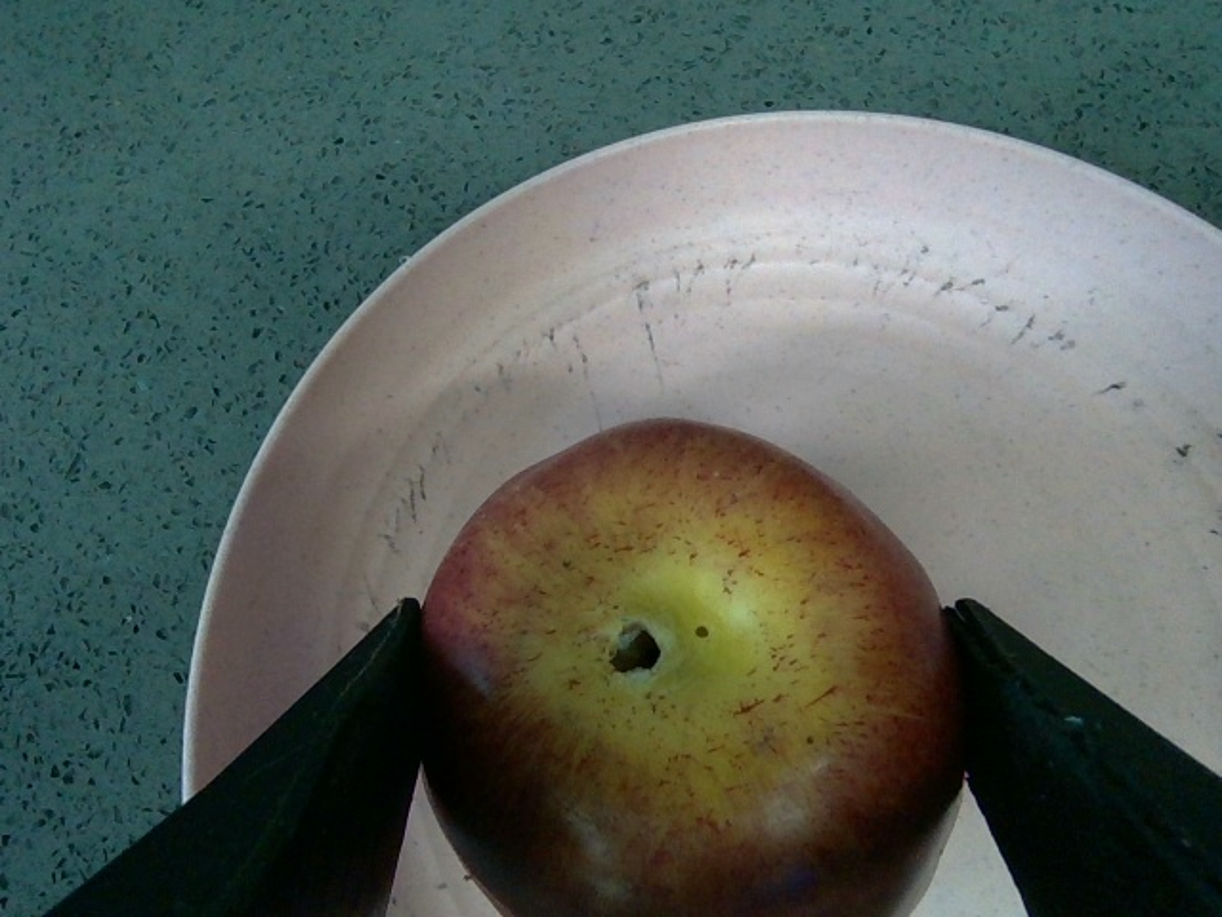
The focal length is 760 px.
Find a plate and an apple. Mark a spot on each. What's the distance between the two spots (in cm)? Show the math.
Plate: at (961, 316), depth ≈ 16.9 cm
Apple: at (694, 677), depth ≈ 8.1 cm
Offset in the image plane ≈ 8.9 cm
Depth offset = 16.9 − 8.1 = 8.8 cm
Total distance = √(offset in the image plane² + depth offset²) = √(8.9² + 8.8²) = 12.5 cm
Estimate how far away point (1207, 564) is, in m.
0.148
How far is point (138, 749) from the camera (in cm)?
15.2
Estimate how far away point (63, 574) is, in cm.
16.6
